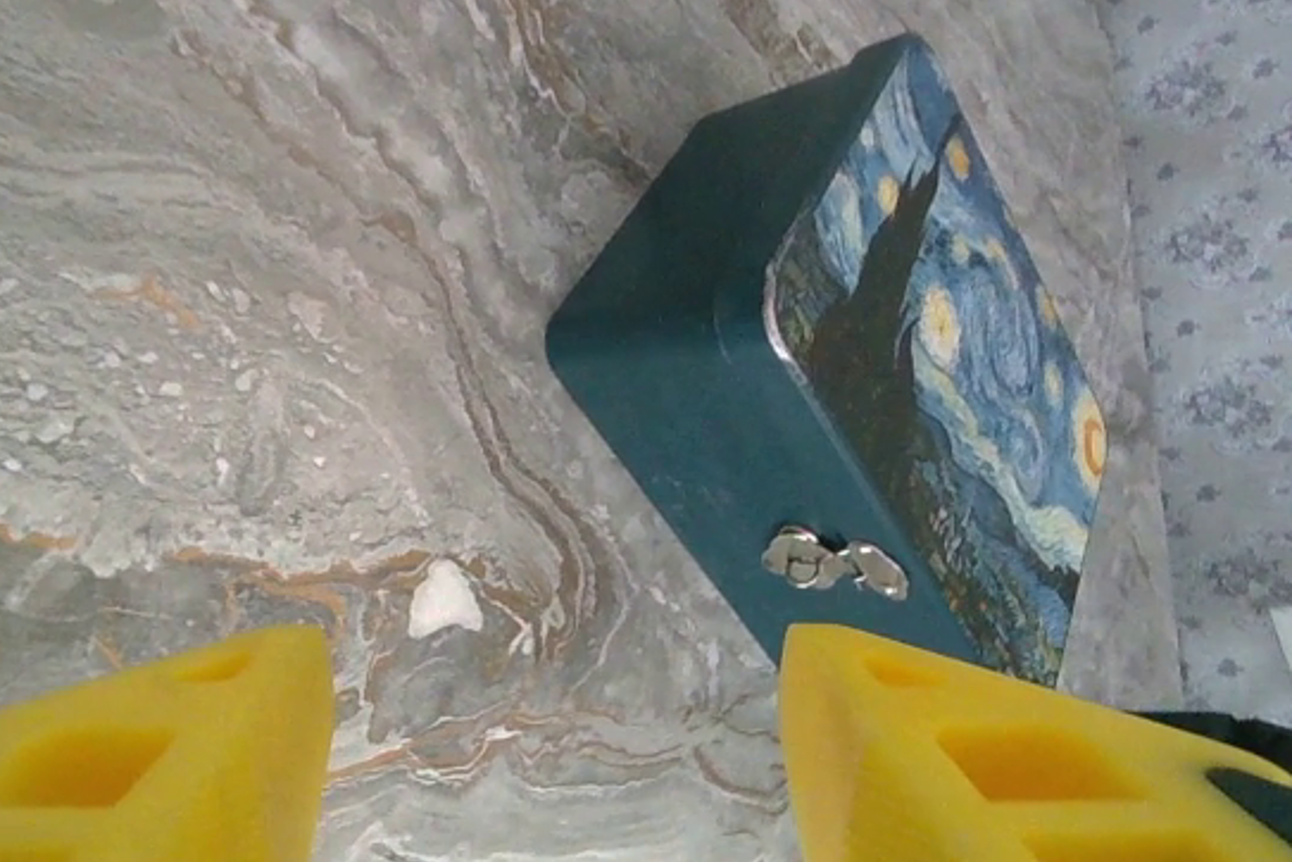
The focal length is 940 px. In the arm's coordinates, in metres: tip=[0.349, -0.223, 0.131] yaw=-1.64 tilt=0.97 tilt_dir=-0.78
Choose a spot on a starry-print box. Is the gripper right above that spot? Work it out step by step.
Starry-print box: pixel (888, 396)
Spot straight below the gripper: (135, 611)
Error right in the picture ≈ 0.149 m
Error up in the picture ≈ 0.047 m
Picture right, in the arm's axes = (cos(yaw), sin(yaw)) = (cos(-1.64), sin(-1.64)) = (-0.069, -0.998)
Picture up, in the arm's axes = (-sin(yaw), cos(yaw)) = (0.998, -0.069)
Move = error right · picture right + error up · picture up = 0.149 · (-0.069, -0.998) + 0.047 · (0.998, -0.069) = (0.037, -0.152) m
Goal = tip + move = (0.349, -0.223) + (0.037, -0.152) = (0.386, -0.375) m
Length of the move = √(0.037² + (-0.152)²) = 0.156 m
Lined up (within 0.02 m)? 0.156 ≥ 0.02, so no
